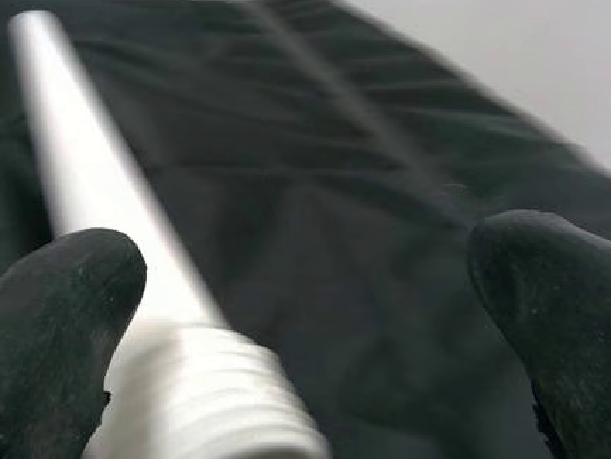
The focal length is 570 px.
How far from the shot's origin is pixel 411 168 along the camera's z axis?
0.294m

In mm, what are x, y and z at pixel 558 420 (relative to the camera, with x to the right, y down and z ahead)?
(33, 25, 80)

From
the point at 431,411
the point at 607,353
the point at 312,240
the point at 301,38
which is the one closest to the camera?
the point at 607,353

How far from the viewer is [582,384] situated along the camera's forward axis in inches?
2.97

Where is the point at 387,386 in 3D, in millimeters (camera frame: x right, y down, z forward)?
(22, 43, 163)

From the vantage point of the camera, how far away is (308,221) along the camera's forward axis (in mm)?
235

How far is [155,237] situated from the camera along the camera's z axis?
0.512ft

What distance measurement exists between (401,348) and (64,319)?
12.6 cm

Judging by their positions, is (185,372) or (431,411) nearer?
(185,372)

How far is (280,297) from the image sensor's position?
190mm

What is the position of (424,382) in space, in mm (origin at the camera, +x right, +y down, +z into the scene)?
(33, 42, 166)

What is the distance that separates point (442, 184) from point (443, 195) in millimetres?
12

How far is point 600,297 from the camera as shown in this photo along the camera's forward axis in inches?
2.89

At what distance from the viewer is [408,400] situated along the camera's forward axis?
0.159 metres

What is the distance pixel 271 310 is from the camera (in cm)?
18.4

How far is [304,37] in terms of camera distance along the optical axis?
1.581ft

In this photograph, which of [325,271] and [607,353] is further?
[325,271]

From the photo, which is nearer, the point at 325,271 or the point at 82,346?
the point at 82,346

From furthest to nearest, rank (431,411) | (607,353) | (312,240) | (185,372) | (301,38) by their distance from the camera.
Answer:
(301,38)
(312,240)
(431,411)
(185,372)
(607,353)

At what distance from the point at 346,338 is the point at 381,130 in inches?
7.15

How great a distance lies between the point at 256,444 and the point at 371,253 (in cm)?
13.4

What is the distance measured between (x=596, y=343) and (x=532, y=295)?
0.51 inches
